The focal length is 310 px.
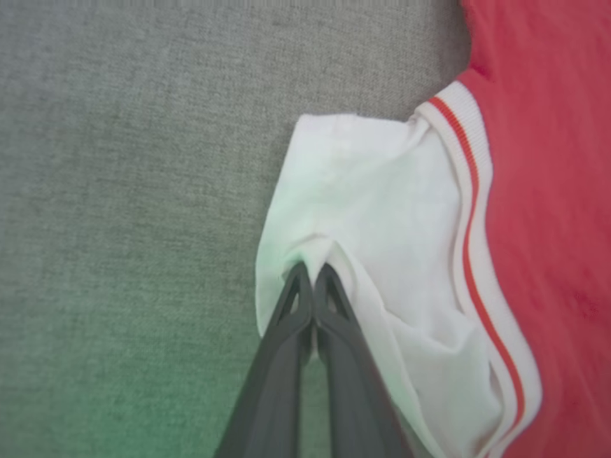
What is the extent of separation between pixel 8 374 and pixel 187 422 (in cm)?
5.3

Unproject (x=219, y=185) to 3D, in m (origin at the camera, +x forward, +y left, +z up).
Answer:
(0.108, 0.029, 0.015)

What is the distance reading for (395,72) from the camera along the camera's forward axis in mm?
128

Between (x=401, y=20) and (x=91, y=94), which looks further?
(x=401, y=20)

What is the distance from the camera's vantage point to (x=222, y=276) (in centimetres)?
10.4

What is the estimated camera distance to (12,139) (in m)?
0.099

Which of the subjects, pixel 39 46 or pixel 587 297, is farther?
pixel 587 297

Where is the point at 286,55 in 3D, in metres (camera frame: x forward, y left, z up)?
(0.121, 0.008, 0.069)

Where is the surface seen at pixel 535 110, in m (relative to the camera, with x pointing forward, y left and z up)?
(0.146, -0.113, 0.059)

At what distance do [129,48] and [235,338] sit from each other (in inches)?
4.28

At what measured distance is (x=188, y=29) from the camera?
0.381 feet

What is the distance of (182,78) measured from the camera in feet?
0.368

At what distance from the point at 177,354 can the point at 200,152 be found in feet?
0.218

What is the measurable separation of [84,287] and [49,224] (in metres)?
0.023

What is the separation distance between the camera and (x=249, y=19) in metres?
0.121

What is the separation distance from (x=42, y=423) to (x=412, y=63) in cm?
18.2

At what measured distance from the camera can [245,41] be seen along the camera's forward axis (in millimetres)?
120

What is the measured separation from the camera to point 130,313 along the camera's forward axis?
0.098m

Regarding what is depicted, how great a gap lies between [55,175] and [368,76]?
0.386ft

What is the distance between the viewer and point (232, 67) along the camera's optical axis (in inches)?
4.58

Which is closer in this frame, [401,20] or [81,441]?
[81,441]
